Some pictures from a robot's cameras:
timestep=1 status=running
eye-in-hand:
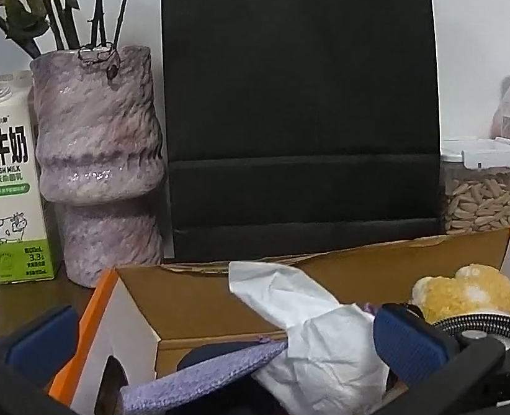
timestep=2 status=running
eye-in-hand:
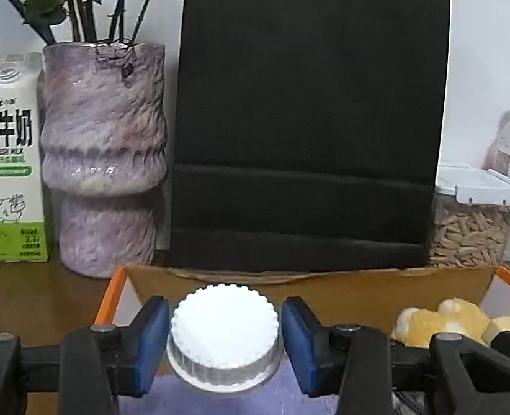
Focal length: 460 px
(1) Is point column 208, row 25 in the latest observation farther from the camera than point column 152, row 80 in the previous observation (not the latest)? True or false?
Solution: false
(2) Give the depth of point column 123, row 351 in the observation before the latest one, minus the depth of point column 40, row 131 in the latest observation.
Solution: -19cm
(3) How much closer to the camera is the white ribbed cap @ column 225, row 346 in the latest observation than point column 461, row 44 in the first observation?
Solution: 36cm
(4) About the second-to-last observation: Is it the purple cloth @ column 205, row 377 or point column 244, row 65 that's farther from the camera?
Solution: point column 244, row 65
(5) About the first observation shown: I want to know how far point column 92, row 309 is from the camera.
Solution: 26cm
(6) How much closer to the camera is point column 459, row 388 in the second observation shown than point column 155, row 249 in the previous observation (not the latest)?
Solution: 41cm
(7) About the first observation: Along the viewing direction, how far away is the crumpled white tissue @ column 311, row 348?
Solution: 17cm
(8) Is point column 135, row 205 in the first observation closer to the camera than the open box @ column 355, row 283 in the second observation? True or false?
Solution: false
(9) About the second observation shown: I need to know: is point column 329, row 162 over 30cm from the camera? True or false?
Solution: true
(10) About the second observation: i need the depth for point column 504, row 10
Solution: 49cm
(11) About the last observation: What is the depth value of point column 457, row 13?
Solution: 50cm
